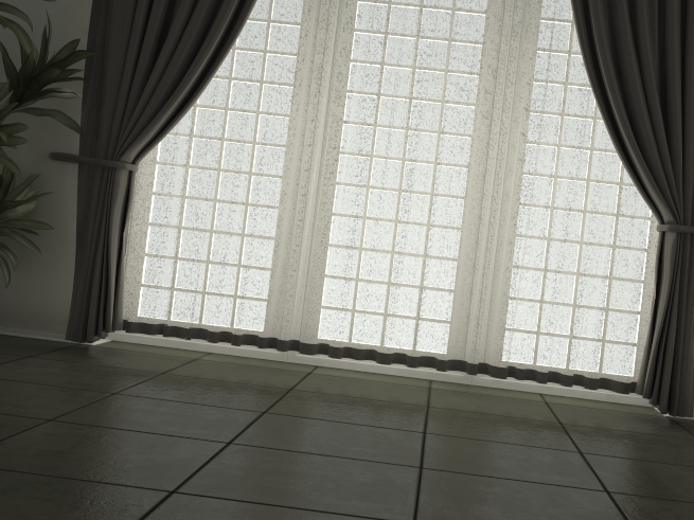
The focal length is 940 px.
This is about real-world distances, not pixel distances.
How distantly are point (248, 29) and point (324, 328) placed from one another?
1588mm

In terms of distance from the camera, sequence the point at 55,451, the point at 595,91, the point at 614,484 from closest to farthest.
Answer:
the point at 55,451 → the point at 614,484 → the point at 595,91

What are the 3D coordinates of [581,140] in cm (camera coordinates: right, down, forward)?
(117, -60, 460)

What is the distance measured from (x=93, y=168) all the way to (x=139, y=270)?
1.84 feet

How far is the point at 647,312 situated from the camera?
4653mm

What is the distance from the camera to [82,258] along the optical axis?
4781mm

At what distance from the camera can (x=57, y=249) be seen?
4988mm

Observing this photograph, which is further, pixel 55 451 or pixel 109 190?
pixel 109 190

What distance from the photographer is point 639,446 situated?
3739 mm

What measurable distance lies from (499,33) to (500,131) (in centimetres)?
51

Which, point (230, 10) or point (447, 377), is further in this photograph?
point (447, 377)

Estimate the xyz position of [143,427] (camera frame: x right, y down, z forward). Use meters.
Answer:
(-0.66, 0.55, 3.13)

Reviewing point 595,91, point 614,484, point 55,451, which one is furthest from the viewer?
point 595,91

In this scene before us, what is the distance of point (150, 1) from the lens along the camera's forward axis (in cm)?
471

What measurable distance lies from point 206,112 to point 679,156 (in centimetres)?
238

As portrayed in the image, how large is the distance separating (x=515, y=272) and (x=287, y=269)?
116 centimetres

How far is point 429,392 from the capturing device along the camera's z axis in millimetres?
4589

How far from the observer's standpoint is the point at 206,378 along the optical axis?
4.27 meters

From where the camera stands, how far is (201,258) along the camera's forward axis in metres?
4.83

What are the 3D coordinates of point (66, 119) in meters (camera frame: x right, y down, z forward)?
(-1.39, -0.70, 4.72)

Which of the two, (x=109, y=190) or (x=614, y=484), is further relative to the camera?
(x=109, y=190)

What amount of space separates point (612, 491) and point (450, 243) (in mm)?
2035

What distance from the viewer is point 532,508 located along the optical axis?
2608 mm
